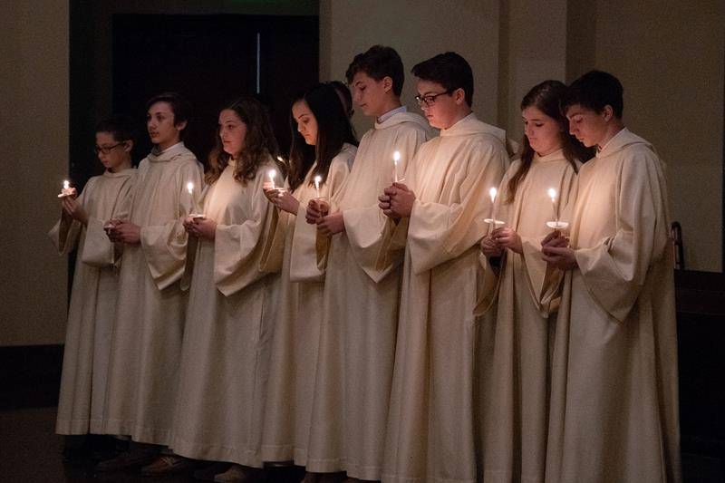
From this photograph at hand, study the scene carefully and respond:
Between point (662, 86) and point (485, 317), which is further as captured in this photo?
point (662, 86)

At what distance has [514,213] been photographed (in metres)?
5.48

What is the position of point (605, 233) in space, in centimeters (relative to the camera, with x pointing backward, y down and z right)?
(-503, -3, 99)

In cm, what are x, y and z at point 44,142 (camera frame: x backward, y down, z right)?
(-934, -75, -241)

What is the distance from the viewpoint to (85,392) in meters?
7.31

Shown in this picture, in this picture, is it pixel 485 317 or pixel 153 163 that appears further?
pixel 153 163

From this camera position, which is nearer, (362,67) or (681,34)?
(362,67)

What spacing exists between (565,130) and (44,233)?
202 inches

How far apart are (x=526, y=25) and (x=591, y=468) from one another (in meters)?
4.02

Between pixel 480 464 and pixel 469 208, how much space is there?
45.4 inches

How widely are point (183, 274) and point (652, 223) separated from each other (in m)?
2.93

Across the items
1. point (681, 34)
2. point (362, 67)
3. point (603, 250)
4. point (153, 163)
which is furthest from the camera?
point (681, 34)

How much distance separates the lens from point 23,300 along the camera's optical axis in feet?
30.7

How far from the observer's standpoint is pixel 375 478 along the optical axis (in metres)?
5.73

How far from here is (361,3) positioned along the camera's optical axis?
8.38 meters

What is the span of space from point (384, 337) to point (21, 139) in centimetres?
458

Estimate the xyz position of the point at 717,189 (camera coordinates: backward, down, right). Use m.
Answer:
(-8.58, -0.36, 2.47)

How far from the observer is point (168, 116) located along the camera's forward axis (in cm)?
719

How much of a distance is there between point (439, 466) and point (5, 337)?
490cm

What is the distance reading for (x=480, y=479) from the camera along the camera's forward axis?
18.2 feet

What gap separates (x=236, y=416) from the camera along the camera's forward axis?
6520 mm

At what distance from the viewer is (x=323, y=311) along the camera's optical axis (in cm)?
605

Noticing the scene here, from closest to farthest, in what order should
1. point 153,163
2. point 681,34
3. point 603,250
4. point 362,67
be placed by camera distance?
point 603,250
point 362,67
point 153,163
point 681,34
